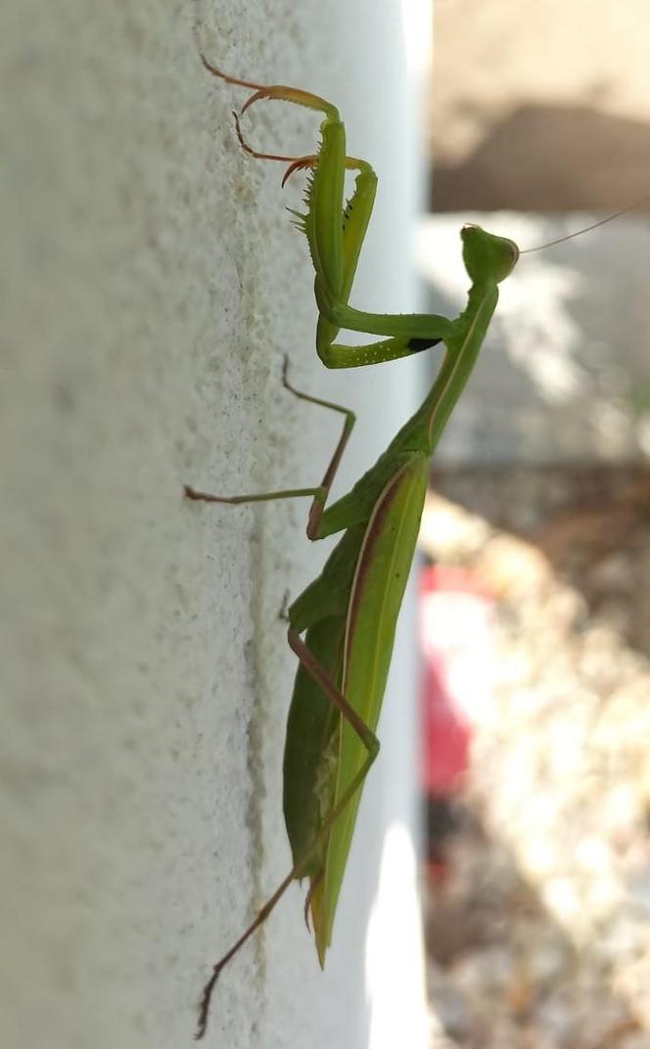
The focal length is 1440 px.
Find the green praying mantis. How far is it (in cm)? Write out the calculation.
Pixel: (361, 519)
Endpoints: (317, 951), (332, 107)
Apparent span = sqrt((332 - 317)**2 + (951 - 107)**2) = 844 px
Real span ~ 7.2 cm
Depth = focal length * real span / apparent span = 1440 * 7.2 / 844 = 12.3 cm
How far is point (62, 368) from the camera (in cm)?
7.8
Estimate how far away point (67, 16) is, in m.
0.078
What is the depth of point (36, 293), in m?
0.076
